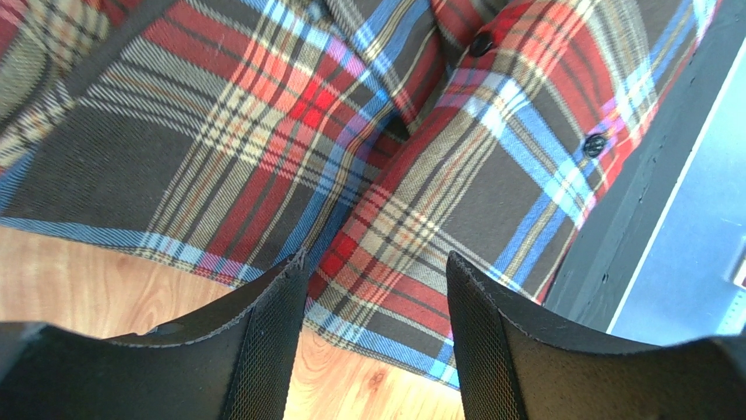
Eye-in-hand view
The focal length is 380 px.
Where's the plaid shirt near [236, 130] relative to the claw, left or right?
left
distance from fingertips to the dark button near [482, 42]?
103 millimeters
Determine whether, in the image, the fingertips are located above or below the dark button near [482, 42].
below
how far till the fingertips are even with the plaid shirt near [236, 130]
32 millimeters
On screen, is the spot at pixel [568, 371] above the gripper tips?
no
